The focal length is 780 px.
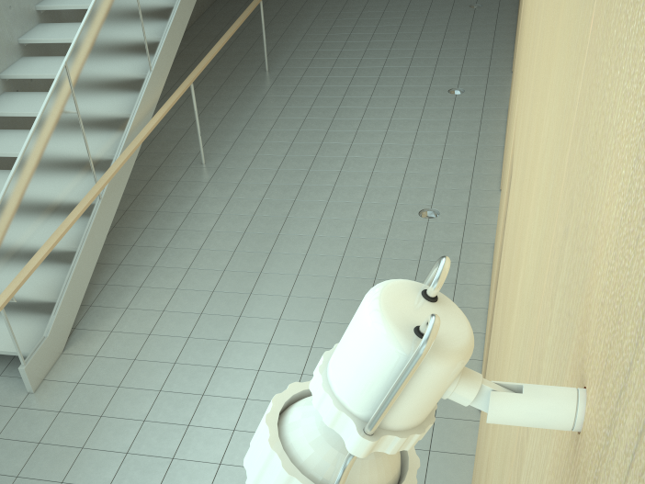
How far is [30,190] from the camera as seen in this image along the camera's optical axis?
221 inches

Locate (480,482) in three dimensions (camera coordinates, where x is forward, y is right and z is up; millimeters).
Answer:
(2402, 509, -744)

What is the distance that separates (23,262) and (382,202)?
11.4 feet

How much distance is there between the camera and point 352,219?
7477 millimetres

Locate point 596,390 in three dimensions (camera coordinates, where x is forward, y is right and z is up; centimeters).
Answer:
(43, 15, -8)

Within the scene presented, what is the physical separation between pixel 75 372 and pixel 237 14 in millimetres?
8710

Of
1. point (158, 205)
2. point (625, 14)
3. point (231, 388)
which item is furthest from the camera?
point (158, 205)

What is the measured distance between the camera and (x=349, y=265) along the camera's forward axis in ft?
22.2

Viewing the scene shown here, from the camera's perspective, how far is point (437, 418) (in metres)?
5.06

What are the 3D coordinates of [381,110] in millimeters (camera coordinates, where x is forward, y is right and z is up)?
(9619, 653, 1400)

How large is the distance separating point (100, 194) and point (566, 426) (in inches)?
255

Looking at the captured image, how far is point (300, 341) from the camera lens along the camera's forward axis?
232 inches

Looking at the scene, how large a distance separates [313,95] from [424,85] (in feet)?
4.31

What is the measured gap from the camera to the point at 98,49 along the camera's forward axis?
665 cm

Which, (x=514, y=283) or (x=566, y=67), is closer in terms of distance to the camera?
(x=566, y=67)

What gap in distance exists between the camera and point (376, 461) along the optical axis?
503 millimetres

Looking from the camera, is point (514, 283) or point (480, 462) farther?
point (480, 462)

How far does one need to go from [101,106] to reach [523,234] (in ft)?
18.4

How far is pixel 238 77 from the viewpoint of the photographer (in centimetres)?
1089

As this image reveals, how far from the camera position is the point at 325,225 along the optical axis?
24.3 ft

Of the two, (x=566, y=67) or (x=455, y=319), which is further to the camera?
(x=566, y=67)

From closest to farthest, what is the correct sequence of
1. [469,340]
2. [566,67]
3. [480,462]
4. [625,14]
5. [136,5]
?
[469,340] < [625,14] < [566,67] < [480,462] < [136,5]

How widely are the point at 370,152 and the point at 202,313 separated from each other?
10.3ft
